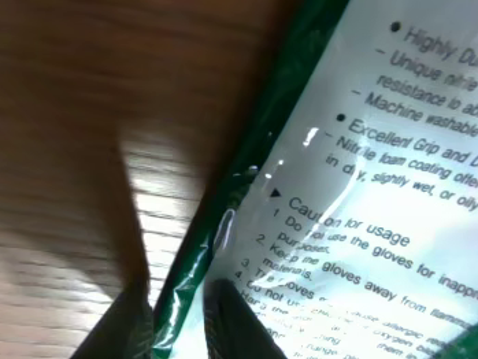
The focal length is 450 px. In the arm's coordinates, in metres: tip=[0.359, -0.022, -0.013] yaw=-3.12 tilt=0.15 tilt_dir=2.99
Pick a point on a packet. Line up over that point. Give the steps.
Packet: pixel (421, 158)
Spot straight below the gripper: (169, 303)
Offset right in the picture ≈ 0.044 m
Offset up in the picture ≈ 0.036 m
Picture right, in the arm's axes = (cos(yaw), sin(yaw)) = (cos(-3.12), sin(-3.12)) = (-1.000, -0.022)
Picture up, in the arm's axes = (-sin(yaw), cos(yaw)) = (0.022, -1.000)
Move = offset right × picture right + offset up × picture up = 0.044 × (-1.000, -0.022) + 0.036 × (0.022, -1.000) = (-0.043, -0.037) m
Target = tip + move = (0.359, -0.022) + (-0.043, -0.037) = (0.316, -0.059) m
Distance to move = √((-0.043)² + (-0.037)²) = 0.057 m
Lined up to begin with (within 0.02 m)? 0.057 ≥ 0.02, so no
